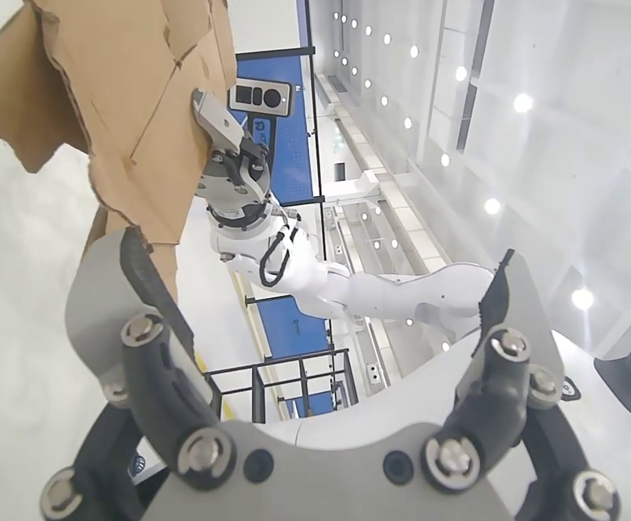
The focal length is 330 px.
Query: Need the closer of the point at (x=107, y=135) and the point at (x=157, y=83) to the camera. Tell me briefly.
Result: The point at (x=107, y=135) is closer to the camera.
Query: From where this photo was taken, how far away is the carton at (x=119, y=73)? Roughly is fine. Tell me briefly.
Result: 12 cm or so.
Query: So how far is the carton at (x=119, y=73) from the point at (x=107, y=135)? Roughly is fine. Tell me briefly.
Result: Estimated: 3 cm.
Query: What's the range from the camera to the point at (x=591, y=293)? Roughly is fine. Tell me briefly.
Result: 377 cm, roughly.
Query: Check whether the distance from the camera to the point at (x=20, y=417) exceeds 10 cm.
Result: yes
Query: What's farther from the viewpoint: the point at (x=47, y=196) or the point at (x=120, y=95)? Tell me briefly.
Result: The point at (x=47, y=196) sits farther back.
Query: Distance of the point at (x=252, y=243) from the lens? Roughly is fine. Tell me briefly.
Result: Depth: 38 cm.
